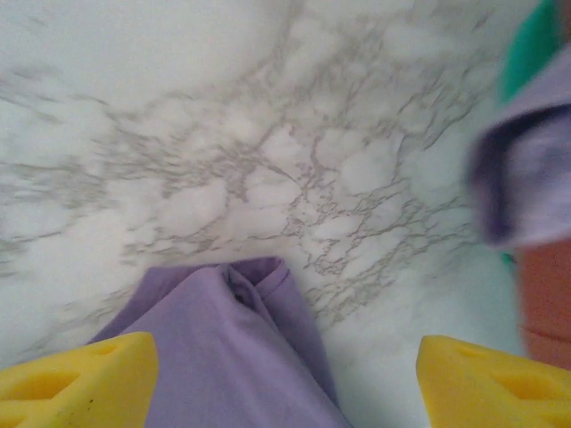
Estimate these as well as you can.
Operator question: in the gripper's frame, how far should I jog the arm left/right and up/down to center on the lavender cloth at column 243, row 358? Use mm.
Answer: 22 mm left / 67 mm down
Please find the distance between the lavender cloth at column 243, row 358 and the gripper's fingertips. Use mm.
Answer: Approximately 93 mm
